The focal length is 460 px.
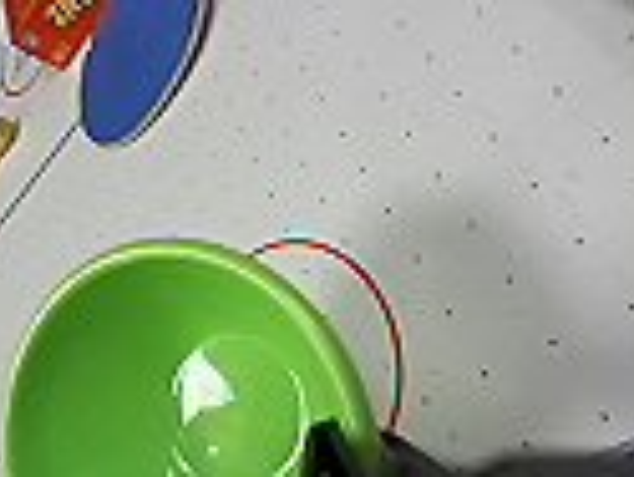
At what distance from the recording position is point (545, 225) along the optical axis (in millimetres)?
173

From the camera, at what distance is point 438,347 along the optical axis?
0.612ft

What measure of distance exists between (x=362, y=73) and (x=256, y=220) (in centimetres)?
9.5

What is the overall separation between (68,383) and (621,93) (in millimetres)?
209

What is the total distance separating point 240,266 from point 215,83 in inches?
8.38

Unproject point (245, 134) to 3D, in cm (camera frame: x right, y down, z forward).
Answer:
(-4.3, -6.2, 27.2)

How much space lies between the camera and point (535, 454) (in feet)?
0.470

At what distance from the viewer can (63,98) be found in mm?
432

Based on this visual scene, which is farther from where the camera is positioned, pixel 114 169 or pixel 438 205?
pixel 114 169

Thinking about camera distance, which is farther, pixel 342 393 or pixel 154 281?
pixel 154 281

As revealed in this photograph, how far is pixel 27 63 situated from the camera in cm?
51.1

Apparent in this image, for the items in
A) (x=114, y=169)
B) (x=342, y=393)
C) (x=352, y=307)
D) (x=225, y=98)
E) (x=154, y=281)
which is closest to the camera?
(x=342, y=393)

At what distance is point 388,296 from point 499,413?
6.0 centimetres

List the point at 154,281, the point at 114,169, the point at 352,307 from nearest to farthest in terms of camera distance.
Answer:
the point at 154,281, the point at 352,307, the point at 114,169

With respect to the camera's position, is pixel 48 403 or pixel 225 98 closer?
pixel 48 403

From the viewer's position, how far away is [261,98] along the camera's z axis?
0.886ft

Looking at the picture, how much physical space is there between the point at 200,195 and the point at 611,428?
230 millimetres

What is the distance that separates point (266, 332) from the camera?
13.4 centimetres

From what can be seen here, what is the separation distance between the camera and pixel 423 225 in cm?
19.9

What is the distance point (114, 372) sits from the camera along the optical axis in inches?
5.72

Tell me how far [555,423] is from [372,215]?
105mm

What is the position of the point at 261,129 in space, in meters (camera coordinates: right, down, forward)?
(-0.033, -0.064, 0.265)

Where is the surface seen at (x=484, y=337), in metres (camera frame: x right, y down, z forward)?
(0.062, 0.037, 0.178)
